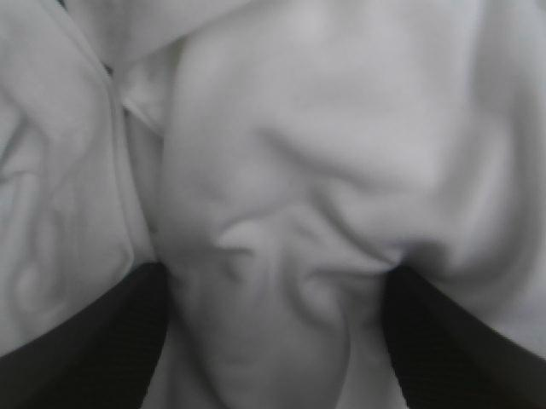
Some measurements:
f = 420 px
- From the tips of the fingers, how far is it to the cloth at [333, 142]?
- ~1.9 in
